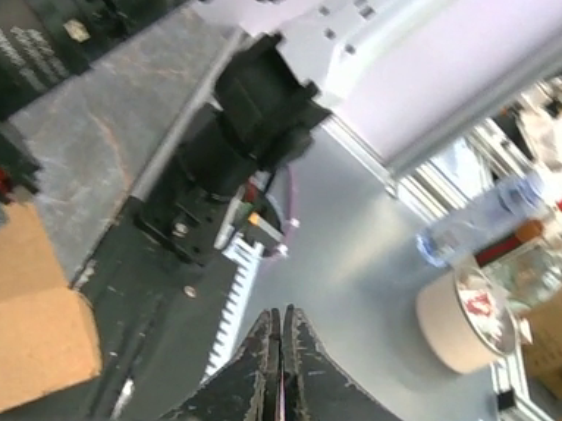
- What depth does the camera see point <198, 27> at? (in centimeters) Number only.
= 68.9
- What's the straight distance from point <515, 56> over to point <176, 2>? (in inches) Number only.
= 24.3
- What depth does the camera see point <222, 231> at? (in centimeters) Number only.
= 50.2
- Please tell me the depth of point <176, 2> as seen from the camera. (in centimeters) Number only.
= 22.0
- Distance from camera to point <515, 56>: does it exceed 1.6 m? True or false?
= False
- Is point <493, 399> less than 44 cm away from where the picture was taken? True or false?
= False
